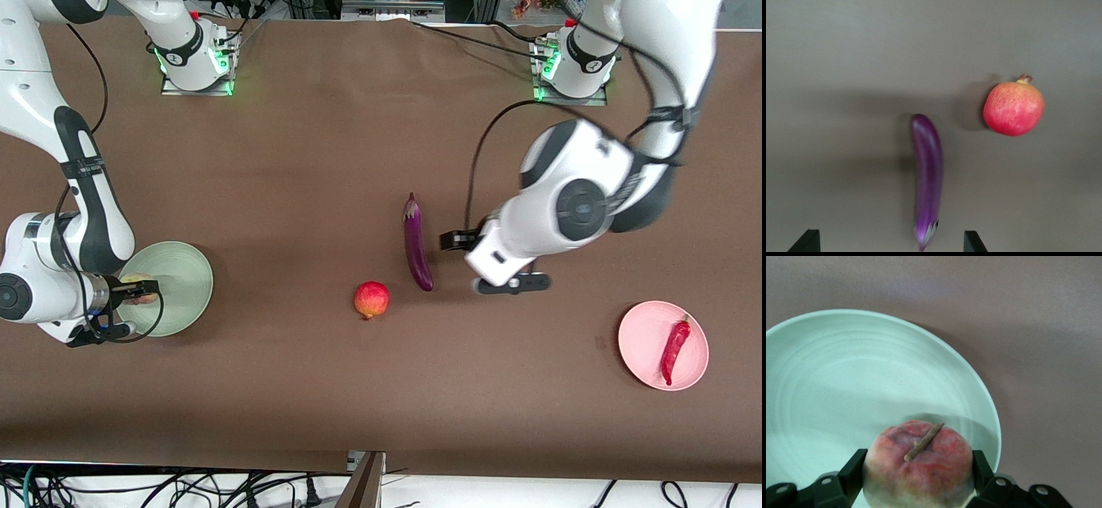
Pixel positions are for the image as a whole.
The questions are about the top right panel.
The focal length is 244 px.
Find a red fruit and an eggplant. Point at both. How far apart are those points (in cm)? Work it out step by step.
Red fruit: at (1014, 107), depth ≈ 31.7 cm
Eggplant: at (927, 177), depth ≈ 36.6 cm
Gap across the image ≈ 14.7 cm
Depth gap = 36.6 - 31.7 = 4.9 cm
Total distance = √(gap across the image² + depth gap²) = √(14.7² + 4.9²) = 15.5 cm
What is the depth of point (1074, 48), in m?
0.36
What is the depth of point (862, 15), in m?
0.31
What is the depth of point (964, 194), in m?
0.42
